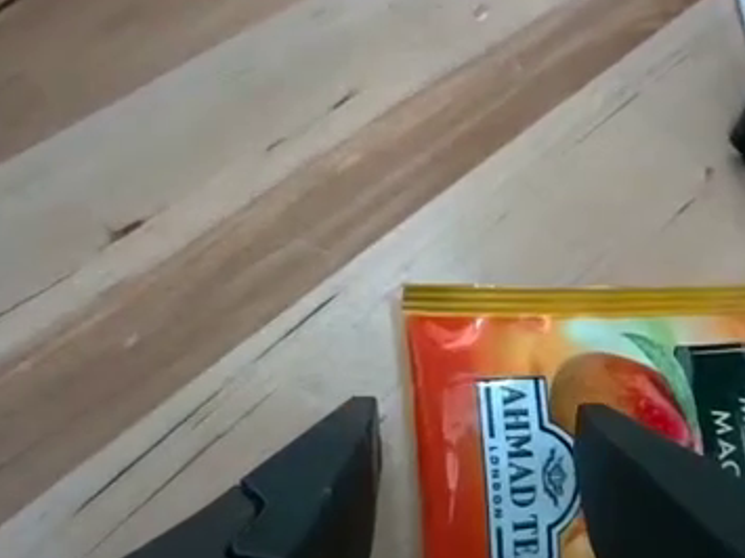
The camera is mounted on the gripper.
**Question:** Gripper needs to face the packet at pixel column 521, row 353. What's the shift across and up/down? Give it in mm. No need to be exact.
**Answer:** Right by 5 mm, up by 12 mm.

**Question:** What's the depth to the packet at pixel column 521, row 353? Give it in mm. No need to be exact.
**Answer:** 110 mm.

